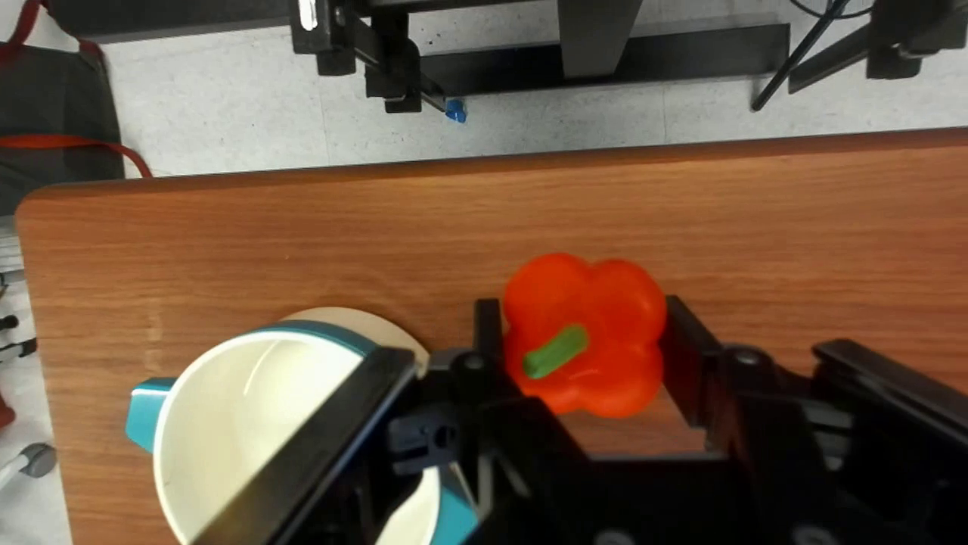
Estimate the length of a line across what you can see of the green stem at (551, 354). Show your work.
Physical span ≈ 2.0 cm
Edge pixels: (525, 373), (586, 330)
Span in pixels = √((586 - 525)² + (373 - 330)²) = 75 px
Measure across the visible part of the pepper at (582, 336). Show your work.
Physical span ≈ 4.2 cm
Edge pixels: (578, 408), (587, 262)
Span in pixels = √((587 - 578)² + (408 - 262)²) = 146 px
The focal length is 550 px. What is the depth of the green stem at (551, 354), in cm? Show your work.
Distance = focal length × physical span / span in pixels = 550 × 2.0 / 75 = 14.7 cm
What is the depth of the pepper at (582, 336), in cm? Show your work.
Distance = focal length × physical span / span in pixels = 550 × 4.2 / 146 = 15.8 cm
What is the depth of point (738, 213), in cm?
25.6
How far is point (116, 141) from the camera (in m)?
1.082
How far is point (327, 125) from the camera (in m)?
1.022
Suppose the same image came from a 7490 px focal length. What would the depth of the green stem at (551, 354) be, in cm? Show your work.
Distance = focal length × physical span / span in pixels = 7490 × 2.0 / 75 = 199.7 cm
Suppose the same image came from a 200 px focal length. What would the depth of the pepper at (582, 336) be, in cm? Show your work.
Distance = focal length × physical span / span in pixels = 200 × 4.2 / 146 = 5.8 cm
